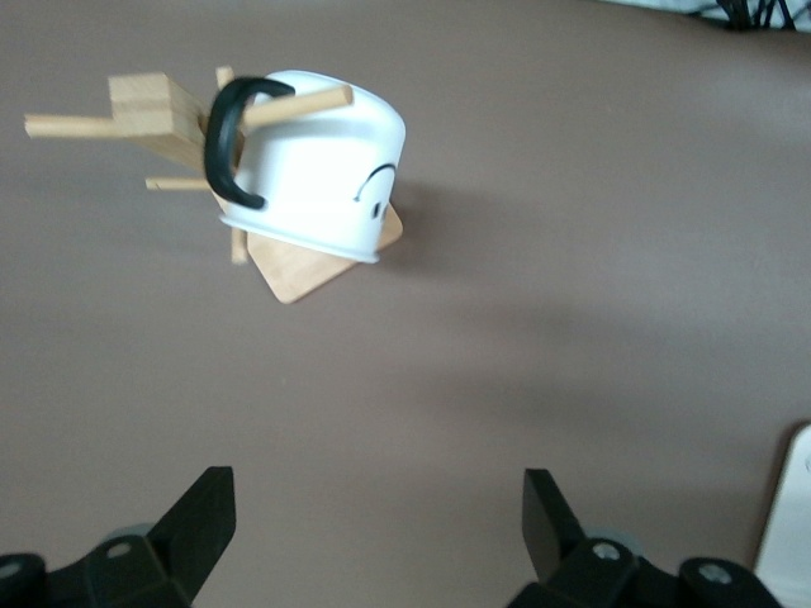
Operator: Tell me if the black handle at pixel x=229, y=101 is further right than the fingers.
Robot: Nope
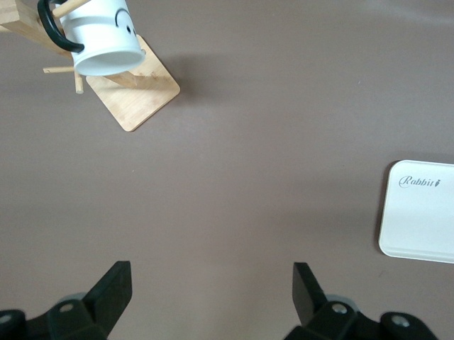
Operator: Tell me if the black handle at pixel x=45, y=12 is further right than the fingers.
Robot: Nope
